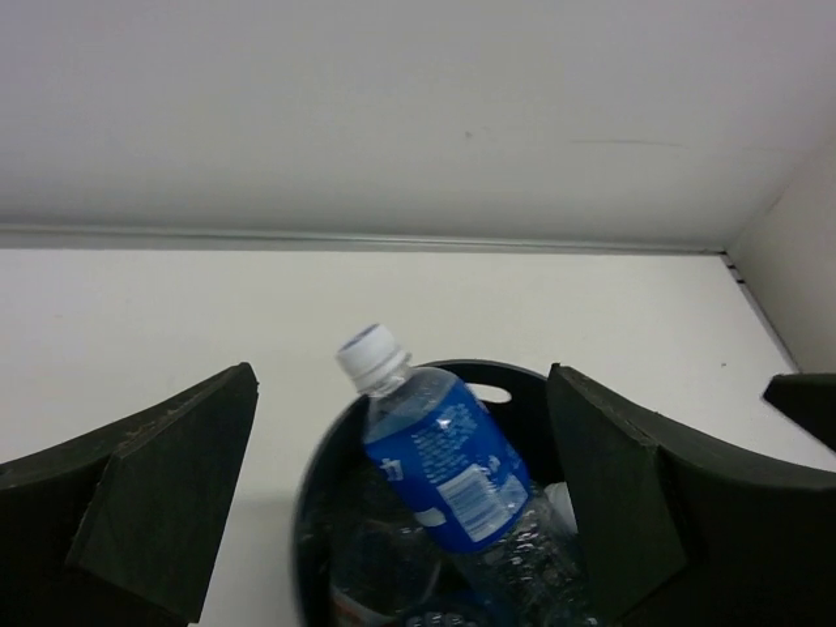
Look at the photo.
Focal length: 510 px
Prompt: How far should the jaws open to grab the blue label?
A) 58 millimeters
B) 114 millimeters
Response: A)

